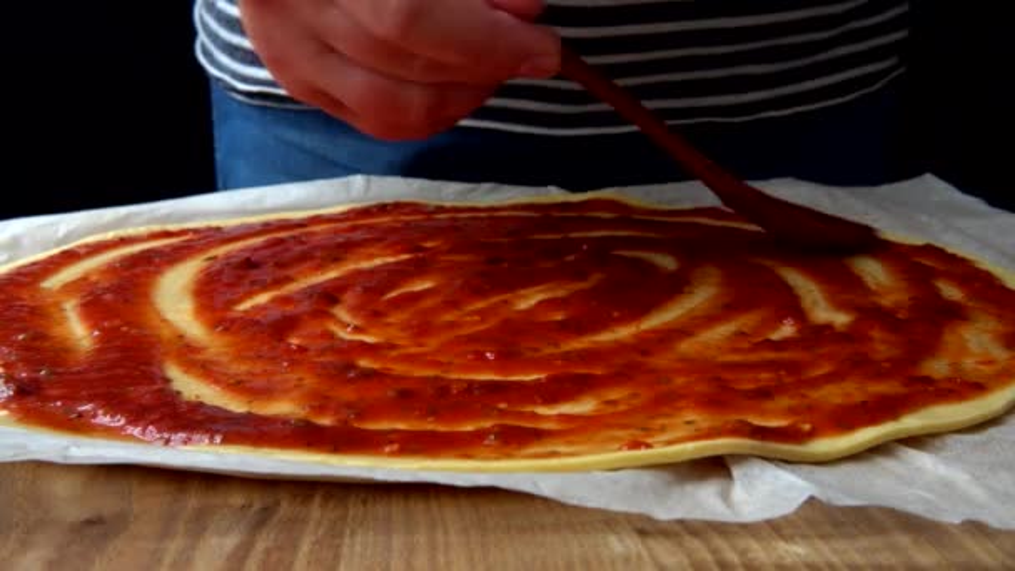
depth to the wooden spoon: 118.3 cm
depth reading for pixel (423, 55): 106.8 cm
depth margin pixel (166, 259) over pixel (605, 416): 22.9 cm
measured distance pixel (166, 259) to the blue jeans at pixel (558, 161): 23.1 cm
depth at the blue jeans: 128.6 cm
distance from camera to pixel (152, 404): 98.4 cm
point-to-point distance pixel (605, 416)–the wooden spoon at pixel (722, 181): 24.9 cm
